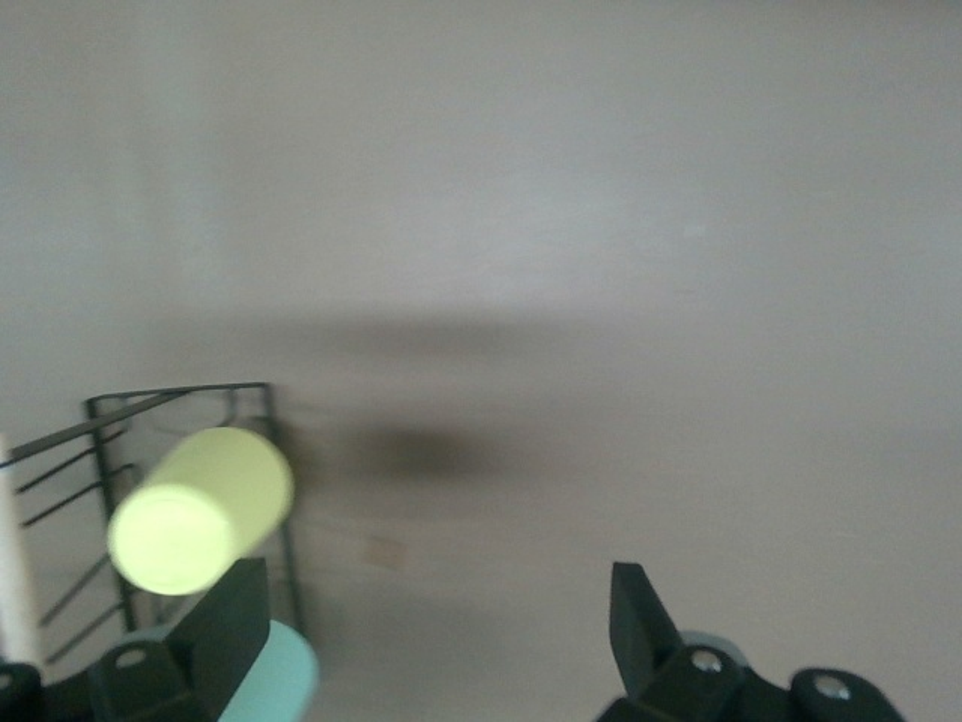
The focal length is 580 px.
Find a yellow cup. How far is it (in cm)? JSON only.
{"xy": [196, 513], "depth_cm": 28.2}
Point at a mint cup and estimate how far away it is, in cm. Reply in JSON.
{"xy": [287, 677], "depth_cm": 34.1}
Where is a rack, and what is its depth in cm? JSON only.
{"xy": [269, 406], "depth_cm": 42.3}
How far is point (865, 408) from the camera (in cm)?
42.9
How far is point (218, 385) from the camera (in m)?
0.42
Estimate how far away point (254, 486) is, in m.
0.33
